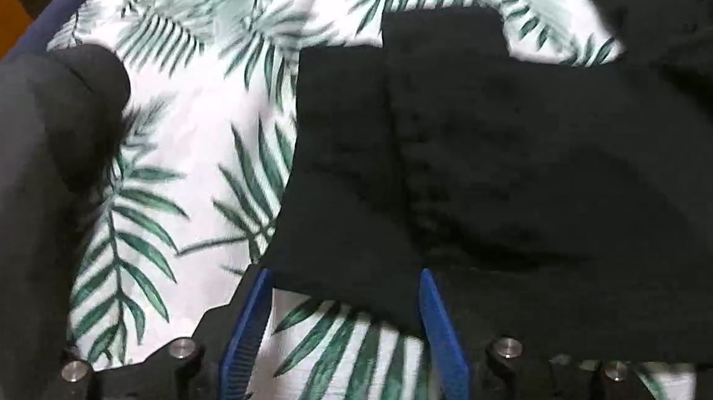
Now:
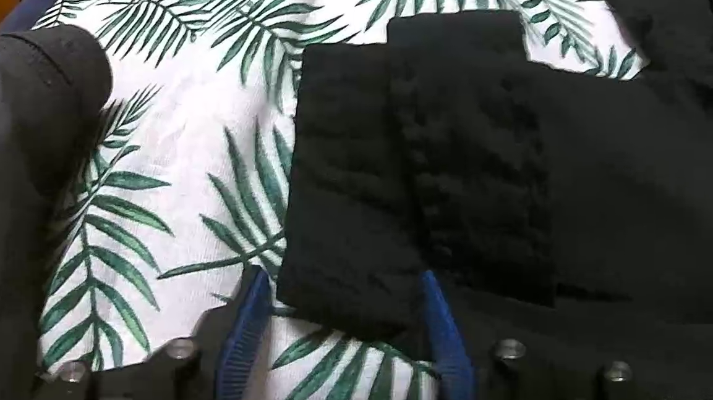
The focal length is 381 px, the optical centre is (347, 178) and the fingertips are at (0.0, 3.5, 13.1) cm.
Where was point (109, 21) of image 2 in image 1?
[124, 35]
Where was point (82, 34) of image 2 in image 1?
[101, 49]
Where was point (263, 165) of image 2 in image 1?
[266, 157]
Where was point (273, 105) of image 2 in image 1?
[274, 106]
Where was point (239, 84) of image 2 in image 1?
[244, 89]
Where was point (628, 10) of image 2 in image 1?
[608, 1]
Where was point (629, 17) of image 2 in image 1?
[608, 8]
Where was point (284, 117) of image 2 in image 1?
[284, 116]
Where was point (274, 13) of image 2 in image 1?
[273, 23]
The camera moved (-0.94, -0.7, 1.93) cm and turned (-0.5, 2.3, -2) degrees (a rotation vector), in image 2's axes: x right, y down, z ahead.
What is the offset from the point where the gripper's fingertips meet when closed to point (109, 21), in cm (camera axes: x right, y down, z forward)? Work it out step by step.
Match in image 1: (124, 35)
Lens distortion: too large to triangulate
Estimated depth ≈ 21.0 cm
Right of the camera ≈ -16.5 cm
Down from the camera ≈ -11.0 cm
Offset = (right, down, depth) − fingertips = (-16.5, -11.0, 21.0) − (0.0, 3.5, 13.1) = (-16.5, -14.5, 7.9) cm
Between the fingers? no
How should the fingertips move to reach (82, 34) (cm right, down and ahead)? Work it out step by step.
Match in image 1: (101, 49)
Lens distortion: too large to triangulate
Estimated depth ≈ 13.9 cm
Right of the camera ≈ -12.6 cm
Down from the camera ≈ -6.9 cm
Offset = (right, down, depth) − fingertips = (-12.6, -6.9, 13.9) − (0.0, 3.5, 13.1) = (-12.6, -10.4, 0.8) cm
Between the fingers? no
